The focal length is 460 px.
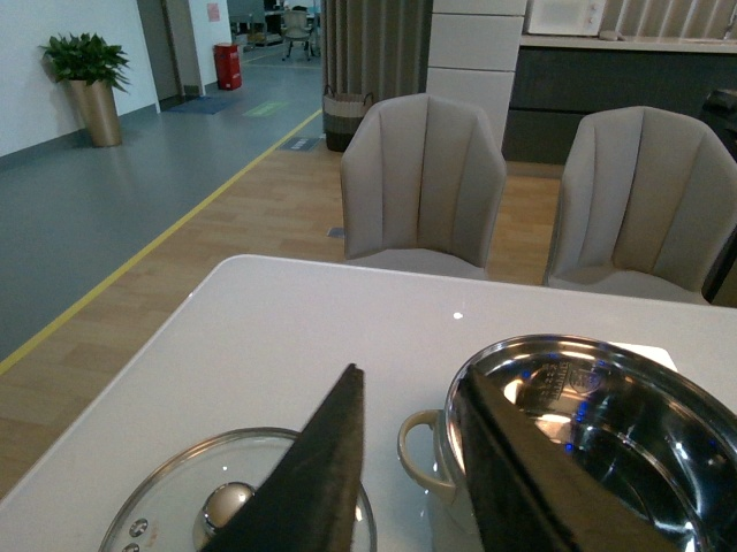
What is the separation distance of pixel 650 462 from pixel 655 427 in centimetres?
3.2

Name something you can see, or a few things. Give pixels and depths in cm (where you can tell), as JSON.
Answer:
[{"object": "glass lid", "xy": [219, 505]}, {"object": "pot", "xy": [599, 424], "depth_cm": 42.5}]

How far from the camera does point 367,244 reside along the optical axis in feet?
4.87

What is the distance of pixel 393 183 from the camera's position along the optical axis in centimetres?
143.1

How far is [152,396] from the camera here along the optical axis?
0.57 metres

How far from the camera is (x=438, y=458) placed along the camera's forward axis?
35.5 cm

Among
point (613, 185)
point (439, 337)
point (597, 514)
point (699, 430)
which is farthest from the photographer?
point (613, 185)

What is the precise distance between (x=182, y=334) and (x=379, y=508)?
1.324 ft

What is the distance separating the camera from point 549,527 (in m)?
0.06

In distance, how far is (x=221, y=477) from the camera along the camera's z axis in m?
0.47

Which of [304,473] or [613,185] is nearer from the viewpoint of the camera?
[304,473]

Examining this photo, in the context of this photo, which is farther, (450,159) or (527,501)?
(450,159)

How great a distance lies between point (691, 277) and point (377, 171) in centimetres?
98.8

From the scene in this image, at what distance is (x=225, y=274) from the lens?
2.736ft

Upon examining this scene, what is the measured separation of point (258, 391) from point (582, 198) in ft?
3.57

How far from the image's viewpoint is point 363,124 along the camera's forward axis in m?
1.35

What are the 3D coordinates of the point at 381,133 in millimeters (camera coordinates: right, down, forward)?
(42, -446, 1366)

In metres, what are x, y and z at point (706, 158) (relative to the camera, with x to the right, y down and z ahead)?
(0.908, -0.337, 1.221)
